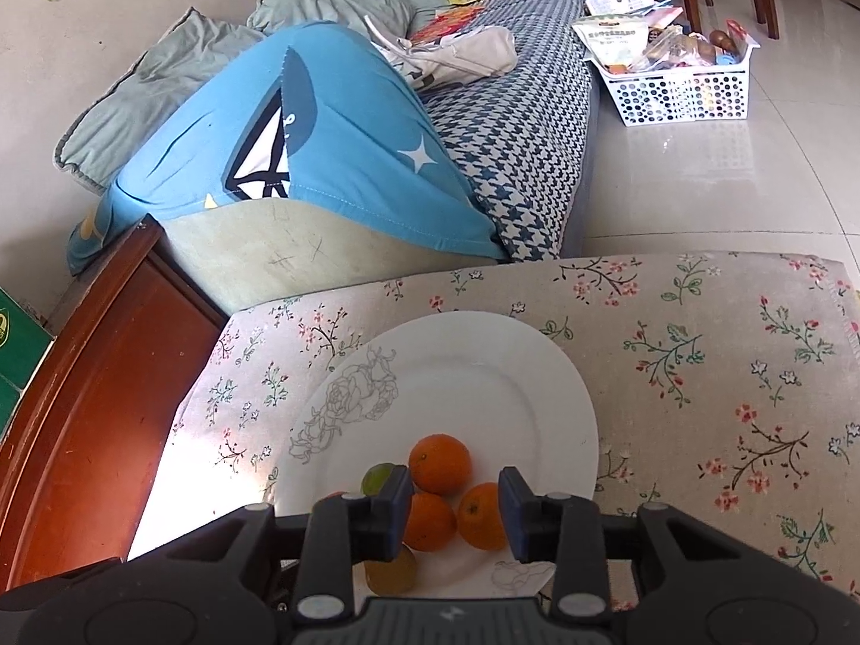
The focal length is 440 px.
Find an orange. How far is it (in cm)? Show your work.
Pixel: (441, 467)
Opposite edges: (408, 464), (471, 464)
Apparent size = 471 − 408 = 63 px
Actual size ≈ 3.2 cm
Depth = focal length × actual size ÷ apparent size = 440 × 3.2 ÷ 63 = 22.3 cm
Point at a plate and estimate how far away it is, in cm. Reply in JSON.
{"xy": [484, 379], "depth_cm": 26.3}
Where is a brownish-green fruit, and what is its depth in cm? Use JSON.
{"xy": [395, 578], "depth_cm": 20.0}
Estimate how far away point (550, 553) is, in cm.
9.3
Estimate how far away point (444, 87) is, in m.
0.490
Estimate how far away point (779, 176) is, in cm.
66.6
